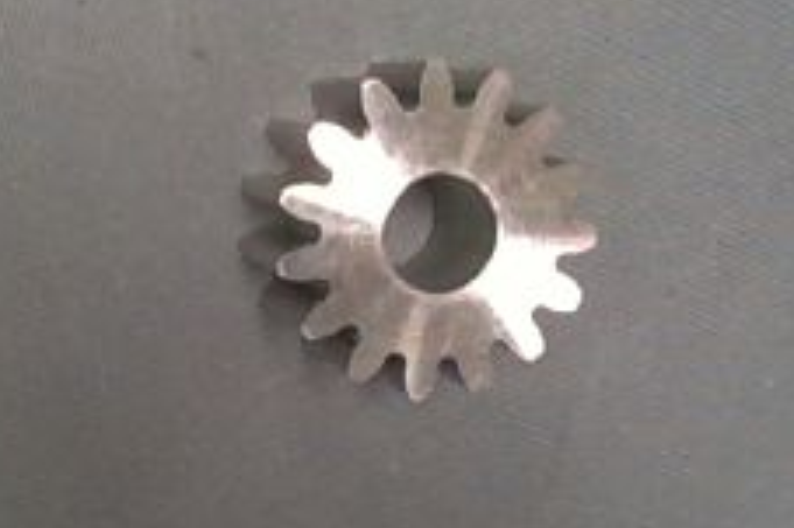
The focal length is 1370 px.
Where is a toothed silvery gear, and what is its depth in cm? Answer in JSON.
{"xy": [494, 176], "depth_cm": 16.3}
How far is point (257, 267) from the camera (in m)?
0.182
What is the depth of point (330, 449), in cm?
19.0
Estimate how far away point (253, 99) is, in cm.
17.7
